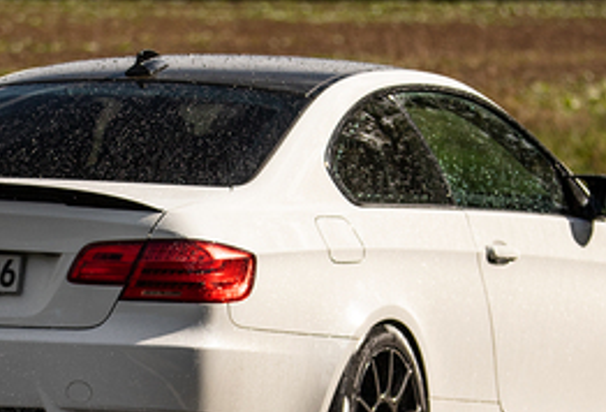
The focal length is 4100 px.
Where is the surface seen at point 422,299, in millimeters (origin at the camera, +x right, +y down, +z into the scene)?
(413, 325, 14195)

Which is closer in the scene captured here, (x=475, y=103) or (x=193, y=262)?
(x=193, y=262)

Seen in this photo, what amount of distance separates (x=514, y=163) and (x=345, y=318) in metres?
2.82

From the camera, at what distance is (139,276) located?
1247 cm

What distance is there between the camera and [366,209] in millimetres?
13995

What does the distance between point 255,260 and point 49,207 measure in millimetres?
661

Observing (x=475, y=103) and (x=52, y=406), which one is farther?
(x=475, y=103)

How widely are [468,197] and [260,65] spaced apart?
0.91 metres

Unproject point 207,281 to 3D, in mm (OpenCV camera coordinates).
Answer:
(-293, 229, 12489)

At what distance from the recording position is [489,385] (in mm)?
15013

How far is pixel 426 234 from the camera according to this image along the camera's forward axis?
14401 millimetres

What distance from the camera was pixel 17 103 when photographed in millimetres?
14578

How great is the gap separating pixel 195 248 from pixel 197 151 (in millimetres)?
1194

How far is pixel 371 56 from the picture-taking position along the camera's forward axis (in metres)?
78.7

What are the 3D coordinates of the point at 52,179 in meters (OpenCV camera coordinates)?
(-0.82, -0.09, 13.46)

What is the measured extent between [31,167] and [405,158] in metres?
1.66

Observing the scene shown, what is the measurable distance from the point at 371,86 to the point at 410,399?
133cm

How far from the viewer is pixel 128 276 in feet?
40.9

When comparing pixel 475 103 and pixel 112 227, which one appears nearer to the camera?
pixel 112 227

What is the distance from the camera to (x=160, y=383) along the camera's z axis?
40.6 ft

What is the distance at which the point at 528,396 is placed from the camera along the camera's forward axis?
15.5 metres
